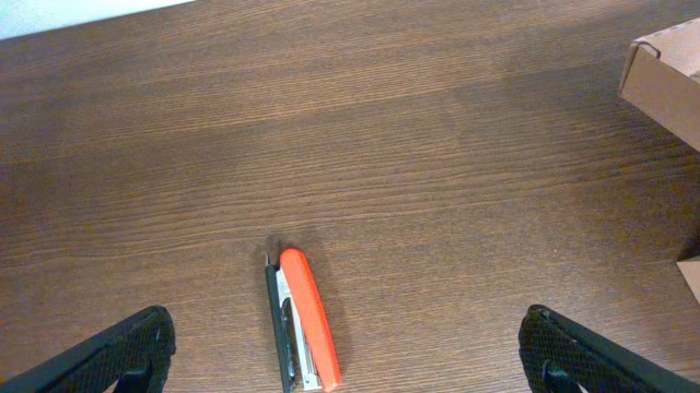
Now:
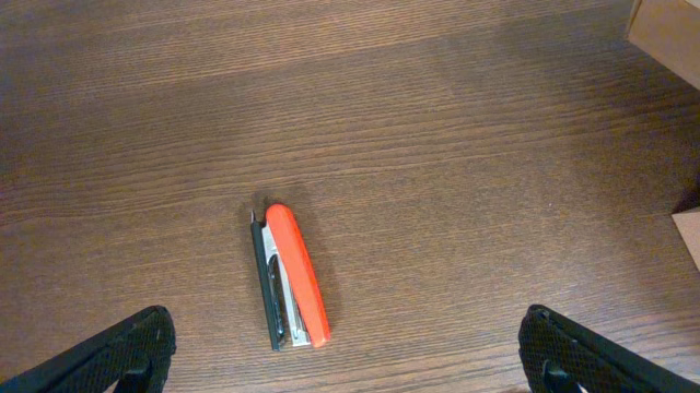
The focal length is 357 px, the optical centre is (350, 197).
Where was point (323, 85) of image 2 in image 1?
[335, 134]
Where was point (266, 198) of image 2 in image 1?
[279, 241]
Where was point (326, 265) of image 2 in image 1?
[337, 308]
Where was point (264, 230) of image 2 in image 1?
[277, 273]
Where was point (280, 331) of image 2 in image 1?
[292, 374]
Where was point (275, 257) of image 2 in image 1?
[287, 299]
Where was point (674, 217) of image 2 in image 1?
[679, 265]
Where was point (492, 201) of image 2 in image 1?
[499, 246]
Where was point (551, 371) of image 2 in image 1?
on the gripper
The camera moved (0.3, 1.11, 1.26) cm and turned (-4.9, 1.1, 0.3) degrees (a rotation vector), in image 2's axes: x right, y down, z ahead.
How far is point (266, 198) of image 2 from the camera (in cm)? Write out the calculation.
Same point in image 1: (279, 241)
Lens distortion: small
Without the rotation = (279, 241) rotated by (4.9, -1.1, -0.3) degrees = (273, 211)
Shift in y = 211 - 198 = 13 px
Pixels from centre = 211 - 197 = 14 px
Depth = (focal length * move down - pixels from centre * move ahead) / shift = (357 * 1.11 - 14 * 1.26) / 13 = (396.27 - 17.64) / 13 = 378.63 / 13 = 29.1 cm
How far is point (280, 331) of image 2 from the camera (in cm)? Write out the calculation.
Same point in image 1: (292, 374)
Lens distortion: small
Without the rotation = (292, 374) rotated by (4.9, -1.1, -0.3) degrees = (288, 338)
Shift in x = 288 - 280 = 8 px, too small to triangulate
Depth by eye ~ 25.2 cm
